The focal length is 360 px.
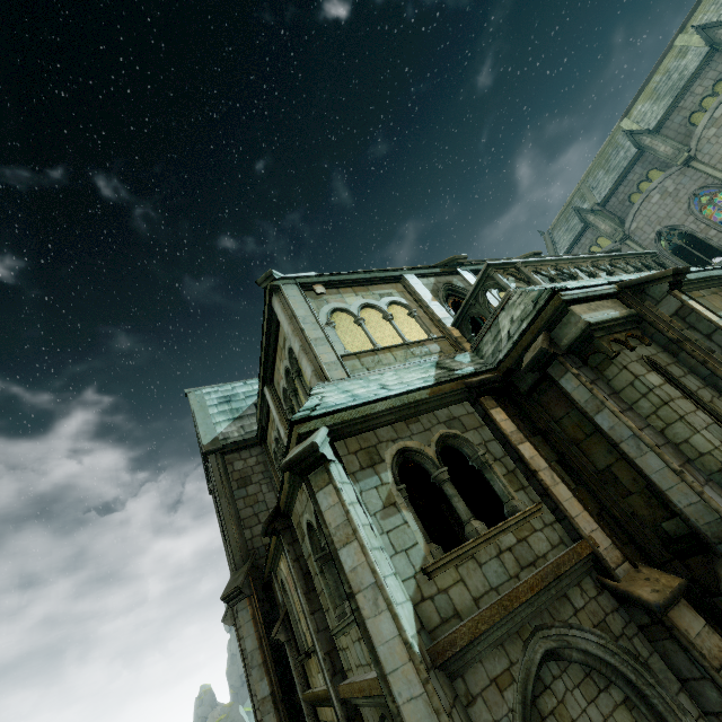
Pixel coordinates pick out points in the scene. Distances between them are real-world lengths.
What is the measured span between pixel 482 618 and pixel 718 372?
590cm

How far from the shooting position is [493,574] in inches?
214

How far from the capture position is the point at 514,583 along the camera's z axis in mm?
5422

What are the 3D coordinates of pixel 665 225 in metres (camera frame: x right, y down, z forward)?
(22.48, -10.05, 26.69)

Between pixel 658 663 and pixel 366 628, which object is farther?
pixel 658 663

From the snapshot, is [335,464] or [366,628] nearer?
[366,628]

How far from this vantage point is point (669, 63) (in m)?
30.1

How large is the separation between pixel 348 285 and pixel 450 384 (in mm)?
5402

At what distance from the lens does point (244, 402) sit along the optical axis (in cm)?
1931

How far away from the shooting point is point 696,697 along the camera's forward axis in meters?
4.89

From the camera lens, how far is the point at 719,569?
5223mm

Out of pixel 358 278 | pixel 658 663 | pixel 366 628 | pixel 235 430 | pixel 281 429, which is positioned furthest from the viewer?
pixel 235 430

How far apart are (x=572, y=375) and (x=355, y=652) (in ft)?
20.2

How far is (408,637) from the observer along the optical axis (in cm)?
431

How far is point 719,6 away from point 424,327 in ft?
124

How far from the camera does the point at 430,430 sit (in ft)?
23.0

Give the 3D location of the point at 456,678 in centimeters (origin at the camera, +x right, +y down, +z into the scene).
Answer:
(118, 392, 446)

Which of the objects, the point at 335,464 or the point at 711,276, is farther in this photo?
the point at 711,276

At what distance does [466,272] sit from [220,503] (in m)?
13.4

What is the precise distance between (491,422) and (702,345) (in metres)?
4.00

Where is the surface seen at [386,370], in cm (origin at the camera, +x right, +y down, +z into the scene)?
(63, 24, 889)

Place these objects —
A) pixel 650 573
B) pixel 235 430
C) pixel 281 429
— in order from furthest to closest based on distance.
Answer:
1. pixel 235 430
2. pixel 281 429
3. pixel 650 573

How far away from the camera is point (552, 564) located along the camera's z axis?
5520mm
